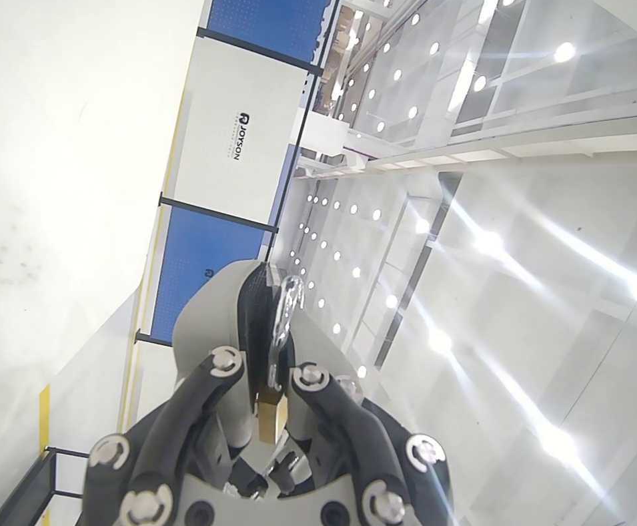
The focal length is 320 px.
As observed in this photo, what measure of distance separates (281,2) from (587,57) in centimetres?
709.0

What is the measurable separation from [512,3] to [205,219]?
9.59 m

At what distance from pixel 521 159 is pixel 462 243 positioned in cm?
253.1

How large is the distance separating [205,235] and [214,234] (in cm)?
9.7

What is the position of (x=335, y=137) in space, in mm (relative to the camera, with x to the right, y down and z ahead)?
(501, -3961, 10660)

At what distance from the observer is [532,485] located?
6.53m

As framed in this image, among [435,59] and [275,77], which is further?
[435,59]

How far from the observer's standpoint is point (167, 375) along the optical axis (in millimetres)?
3579

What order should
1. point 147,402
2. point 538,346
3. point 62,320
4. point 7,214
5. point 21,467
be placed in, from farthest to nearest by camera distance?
point 538,346
point 147,402
point 21,467
point 62,320
point 7,214

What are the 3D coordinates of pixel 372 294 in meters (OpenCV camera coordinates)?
(1.713, 1.025, 10.475)

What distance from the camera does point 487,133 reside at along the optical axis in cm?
916.8

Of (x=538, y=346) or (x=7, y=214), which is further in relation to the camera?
(x=538, y=346)

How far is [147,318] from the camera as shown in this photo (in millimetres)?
3350

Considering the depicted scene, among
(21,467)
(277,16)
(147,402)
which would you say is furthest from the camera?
(147,402)

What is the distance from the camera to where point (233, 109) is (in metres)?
2.91

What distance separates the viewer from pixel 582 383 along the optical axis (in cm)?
677.6

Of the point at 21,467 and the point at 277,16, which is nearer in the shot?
the point at 21,467

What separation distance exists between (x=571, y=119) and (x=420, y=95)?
479.8 cm

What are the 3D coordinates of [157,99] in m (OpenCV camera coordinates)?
(-0.234, -0.240, 0.456)

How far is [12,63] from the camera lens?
0.555 ft

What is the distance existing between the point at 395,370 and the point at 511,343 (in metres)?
3.00

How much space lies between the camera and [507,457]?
7.03 metres

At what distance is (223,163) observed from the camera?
303.0cm
